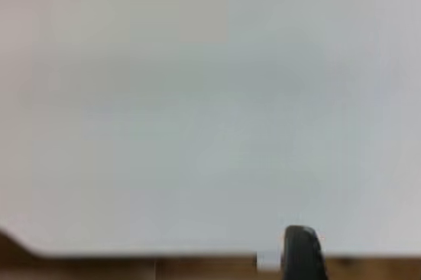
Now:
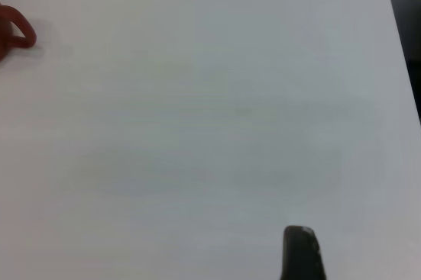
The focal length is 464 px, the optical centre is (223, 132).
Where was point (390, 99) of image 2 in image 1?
[420, 4]
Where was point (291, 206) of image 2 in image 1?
[303, 126]
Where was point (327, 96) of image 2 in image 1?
[349, 0]
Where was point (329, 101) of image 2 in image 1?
[351, 5]
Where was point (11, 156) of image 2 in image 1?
out of view
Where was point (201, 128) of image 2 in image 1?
[206, 38]
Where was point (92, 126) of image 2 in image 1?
[84, 34]
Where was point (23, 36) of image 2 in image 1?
out of view
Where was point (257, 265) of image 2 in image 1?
[265, 188]
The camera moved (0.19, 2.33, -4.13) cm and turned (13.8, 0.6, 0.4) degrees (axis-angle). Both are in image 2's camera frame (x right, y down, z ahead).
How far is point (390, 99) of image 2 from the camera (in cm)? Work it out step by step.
In image 1: (420, 4)
Lens distortion: small
Without the rotation = (420, 4) rotated by (-13.8, -0.6, -0.4) degrees = (407, 118)
Parallax in y = 118 - 99 = 19 px
Pixels from centre = 118 - 132 = -14 px
Depth = (focal length * move down - pixels from centre * move ahead) / parallax = (464 * 2.33 - (-14) * (-4.13)) / 19 = (1081.12 - 57.82) / 19 = 1023.3 / 19 = 53.9 cm
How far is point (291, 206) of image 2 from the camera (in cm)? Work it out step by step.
In image 1: (303, 126)
Lens distortion: small
Without the rotation = (303, 126) rotated by (-13.8, -0.6, -0.4) degrees = (300, 239)
Parallax in y = 239 - 206 = 33 px
Pixels from centre = 239 - 132 = 107 px
Depth = (focal length * move down - pixels from centre * move ahead) / parallax = (464 * 2.33 - 107 * (-4.13)) / 33 = (1081.12 - (-441.91)) / 33 = 1523.03 / 33 = 46.2 cm
